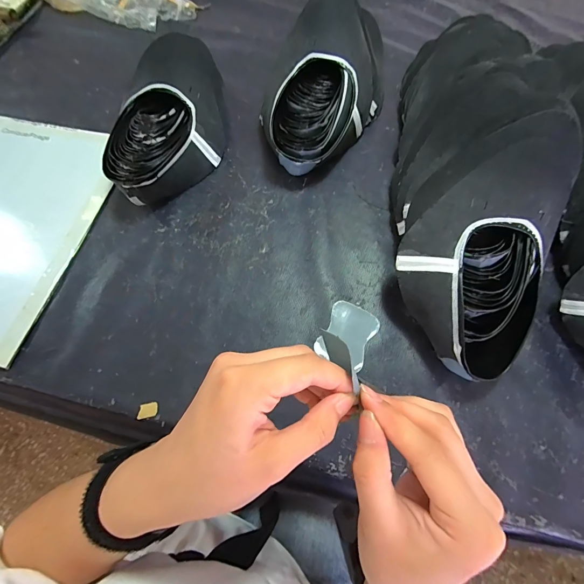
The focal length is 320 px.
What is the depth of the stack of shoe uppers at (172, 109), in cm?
45.6
